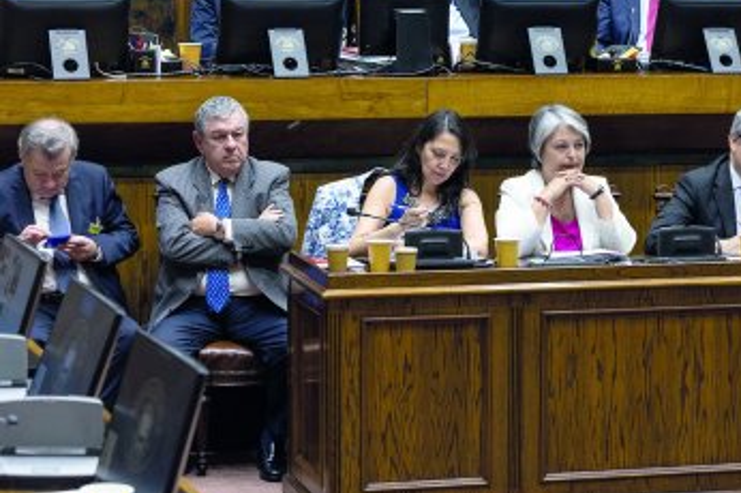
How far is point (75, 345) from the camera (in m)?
4.754
